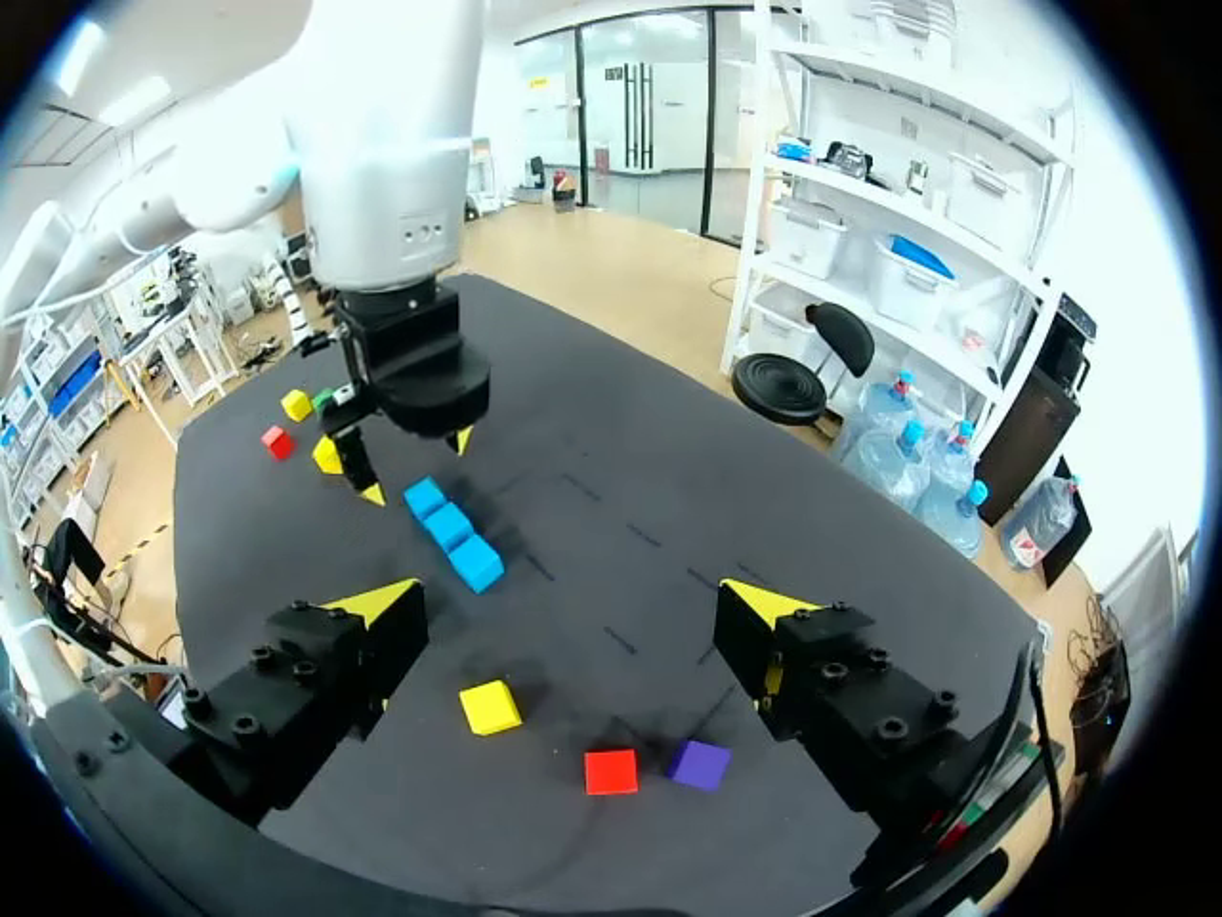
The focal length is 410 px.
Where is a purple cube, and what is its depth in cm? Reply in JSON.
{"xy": [697, 765], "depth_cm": 18.3}
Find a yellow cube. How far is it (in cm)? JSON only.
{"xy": [489, 707], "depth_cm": 21.4}
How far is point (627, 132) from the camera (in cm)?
285.0
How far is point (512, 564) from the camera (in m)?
0.32
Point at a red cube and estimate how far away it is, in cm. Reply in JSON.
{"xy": [608, 768], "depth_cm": 18.6}
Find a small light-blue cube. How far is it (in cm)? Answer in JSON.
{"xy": [472, 558], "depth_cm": 29.5}
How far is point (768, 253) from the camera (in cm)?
126.6
